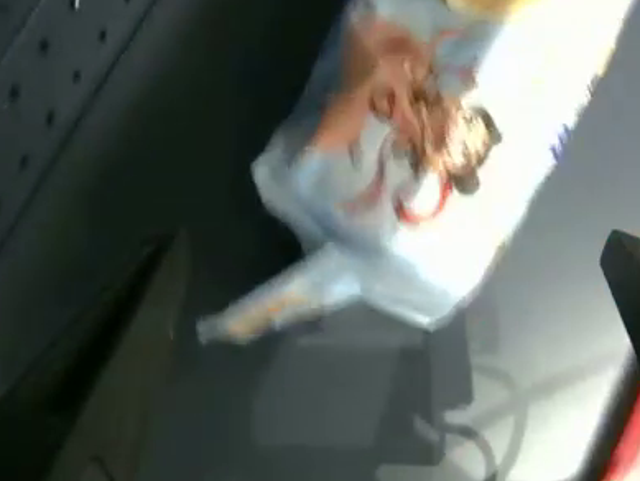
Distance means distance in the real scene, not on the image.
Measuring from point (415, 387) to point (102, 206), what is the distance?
0.178 meters

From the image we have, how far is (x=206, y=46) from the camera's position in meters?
0.299

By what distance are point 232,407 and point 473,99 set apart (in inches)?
6.58

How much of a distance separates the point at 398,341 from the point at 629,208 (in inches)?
4.42

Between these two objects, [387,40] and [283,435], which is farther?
[283,435]

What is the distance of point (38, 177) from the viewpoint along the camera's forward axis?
28.6 cm

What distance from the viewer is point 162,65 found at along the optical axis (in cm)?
30.1

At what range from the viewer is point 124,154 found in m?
0.288

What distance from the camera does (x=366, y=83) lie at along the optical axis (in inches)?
5.72

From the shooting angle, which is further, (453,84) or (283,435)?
(283,435)

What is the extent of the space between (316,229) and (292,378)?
4.26 inches

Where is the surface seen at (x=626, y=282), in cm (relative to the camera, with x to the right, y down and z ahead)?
(6.9, 0.9, 11.6)

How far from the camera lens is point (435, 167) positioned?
0.439 feet

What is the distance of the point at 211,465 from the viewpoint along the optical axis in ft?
0.761

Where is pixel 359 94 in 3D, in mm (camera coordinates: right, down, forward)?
(11, -38, 145)

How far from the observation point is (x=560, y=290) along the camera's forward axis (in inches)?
8.55

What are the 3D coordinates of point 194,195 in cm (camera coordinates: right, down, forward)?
(-6.1, -2.2, 27.4)

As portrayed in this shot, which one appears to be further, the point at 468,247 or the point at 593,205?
the point at 593,205

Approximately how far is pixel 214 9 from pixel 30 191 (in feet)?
0.447

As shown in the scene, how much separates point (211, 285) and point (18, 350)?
0.327 feet

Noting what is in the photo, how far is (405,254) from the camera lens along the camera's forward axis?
0.132 meters
